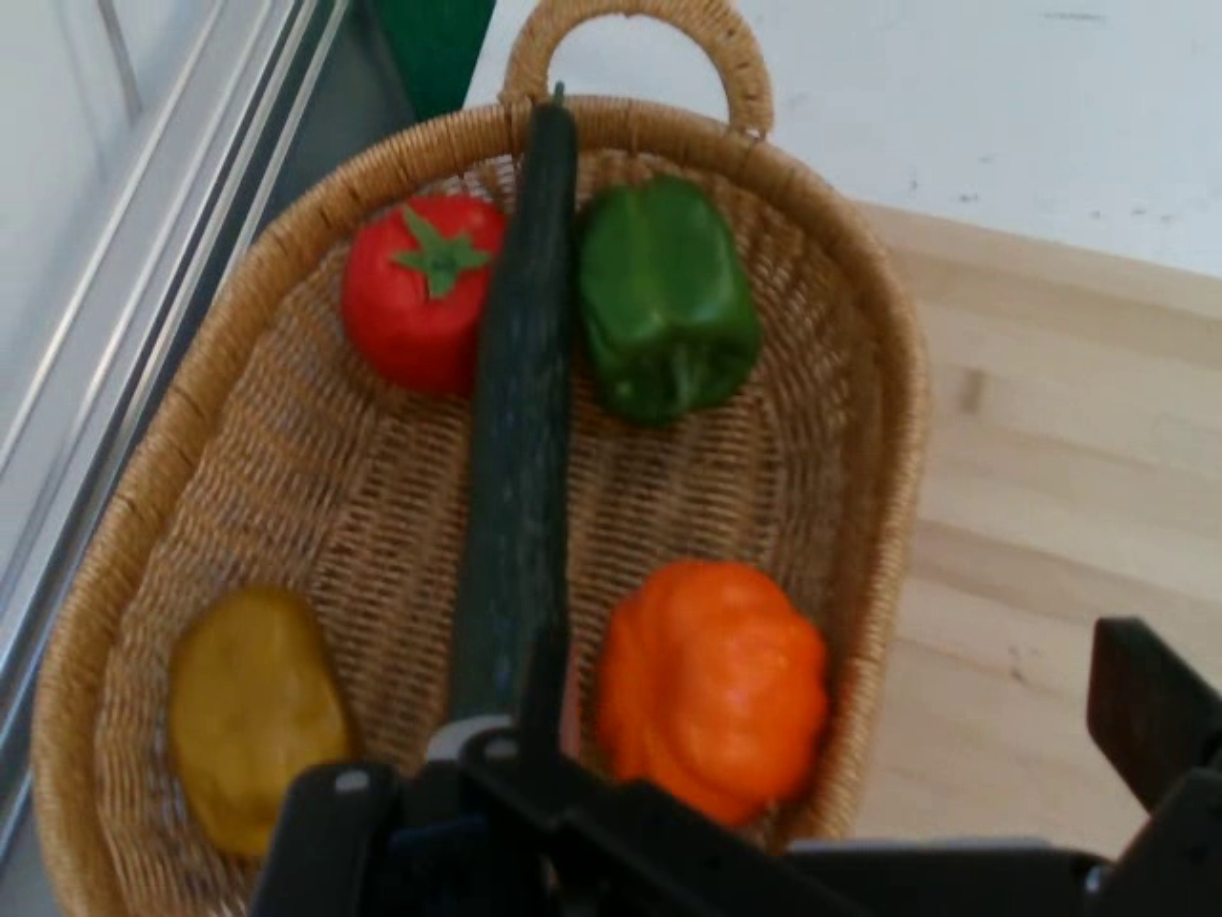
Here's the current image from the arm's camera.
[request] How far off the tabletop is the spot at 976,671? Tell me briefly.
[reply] Relative to the tabletop, the height of the spot at 976,671 is 0.0 cm.
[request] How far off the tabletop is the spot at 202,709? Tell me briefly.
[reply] Measured up from the tabletop, the spot at 202,709 is at 7.2 cm.
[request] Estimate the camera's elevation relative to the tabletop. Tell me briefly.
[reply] The lens's height over the tabletop is 41.6 cm.
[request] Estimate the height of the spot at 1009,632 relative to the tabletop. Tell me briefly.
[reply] Relative to the tabletop, the height of the spot at 1009,632 is 0.0 cm.
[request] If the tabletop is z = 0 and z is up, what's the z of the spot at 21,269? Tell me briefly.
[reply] Measured up from the tabletop, the spot at 21,269 is at 2.6 cm.
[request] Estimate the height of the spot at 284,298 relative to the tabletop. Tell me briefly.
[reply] The spot at 284,298 is 7.8 cm above the tabletop.
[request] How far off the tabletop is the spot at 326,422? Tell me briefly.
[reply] Measured up from the tabletop, the spot at 326,422 is at 3.5 cm.
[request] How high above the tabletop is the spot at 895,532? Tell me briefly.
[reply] Measured up from the tabletop, the spot at 895,532 is at 8.1 cm.
